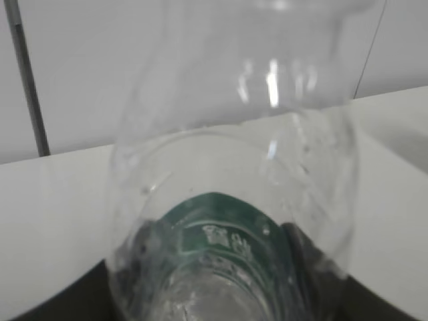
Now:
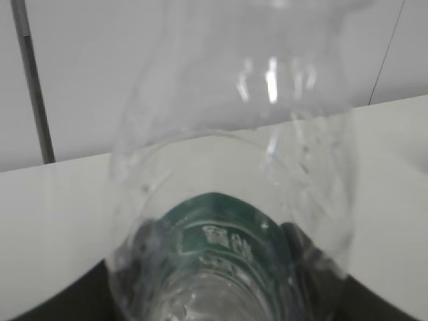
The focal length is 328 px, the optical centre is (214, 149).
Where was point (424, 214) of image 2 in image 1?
[397, 207]
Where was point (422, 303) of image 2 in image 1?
[388, 288]
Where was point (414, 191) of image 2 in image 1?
[388, 185]
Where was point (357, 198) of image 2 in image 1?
[335, 193]
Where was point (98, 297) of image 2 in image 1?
on the gripper
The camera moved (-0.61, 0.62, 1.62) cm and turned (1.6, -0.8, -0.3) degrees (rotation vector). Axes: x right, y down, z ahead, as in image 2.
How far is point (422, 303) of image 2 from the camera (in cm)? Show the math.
In image 1: (388, 288)
Lens distortion: small
Without the rotation = (388, 288) rotated by (-1.6, 0.8, 0.3) degrees = (395, 301)
Disparity in x = 395 − 422 = -27 px
Pixels from centre = 395 − 214 = 181 px
Depth = (focal length × move right − pixels from centre × move ahead) ÷ disparity = (328 × (-0.61) − 181 × 1.62) ÷ (-27) = (-200.08 − 293.22) ÷ (-27) = -493.3 ÷ (-27) = 18.3 cm
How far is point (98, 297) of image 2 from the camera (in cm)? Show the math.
In image 1: it moves with the camera, so can't triangulate
Depth by eye ≈ 7.2 cm
